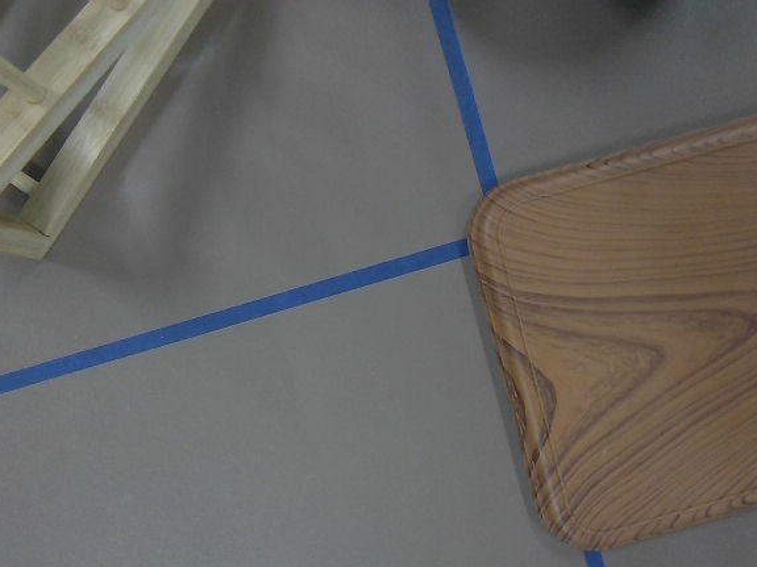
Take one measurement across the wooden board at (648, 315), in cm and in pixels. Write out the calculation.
Physical span ≈ 21.2 cm
Endpoints: (609, 158), (701, 521)
Span in the image = √((701 − 609)² + (521 − 158)²) = 374 px
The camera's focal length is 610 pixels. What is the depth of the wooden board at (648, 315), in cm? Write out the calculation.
Depth = focal length × physical span / span in the image = 610 × 21.2 / 374 = 34.6 cm
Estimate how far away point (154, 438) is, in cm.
35.2
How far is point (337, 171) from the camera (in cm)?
34.7
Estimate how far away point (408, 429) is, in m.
0.35
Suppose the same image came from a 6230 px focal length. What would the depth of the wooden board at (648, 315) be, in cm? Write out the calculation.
Depth = focal length × physical span / span in the image = 6230 × 21.2 / 374 = 353.1 cm
